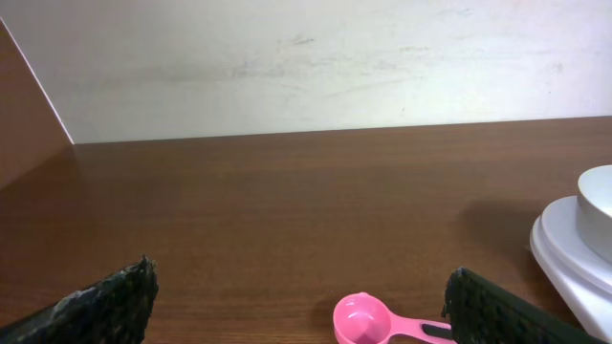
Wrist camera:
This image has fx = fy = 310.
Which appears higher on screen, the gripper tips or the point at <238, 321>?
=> The gripper tips.
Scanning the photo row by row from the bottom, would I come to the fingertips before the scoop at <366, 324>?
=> No.
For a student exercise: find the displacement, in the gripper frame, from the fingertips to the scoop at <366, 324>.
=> Right by 2.0 inches / down by 6.0 inches / forward by 4.0 inches.
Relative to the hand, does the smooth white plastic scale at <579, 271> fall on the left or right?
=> Right.
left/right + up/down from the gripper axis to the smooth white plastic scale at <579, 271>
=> Right by 8.8 inches / down by 4.4 inches.
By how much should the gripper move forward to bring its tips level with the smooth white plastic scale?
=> About 4.7 inches.
